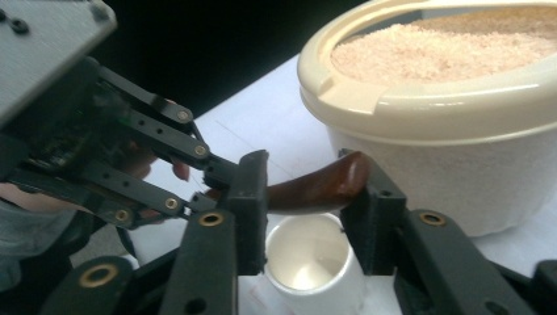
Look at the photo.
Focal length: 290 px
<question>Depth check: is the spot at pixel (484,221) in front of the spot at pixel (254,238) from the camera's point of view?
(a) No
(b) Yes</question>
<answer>a</answer>
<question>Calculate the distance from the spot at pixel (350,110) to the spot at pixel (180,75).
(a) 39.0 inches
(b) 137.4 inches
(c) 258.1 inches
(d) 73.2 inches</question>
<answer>a</answer>
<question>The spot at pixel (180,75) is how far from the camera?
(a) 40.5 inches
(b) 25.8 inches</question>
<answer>a</answer>
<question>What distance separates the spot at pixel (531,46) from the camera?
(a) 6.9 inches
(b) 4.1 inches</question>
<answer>a</answer>
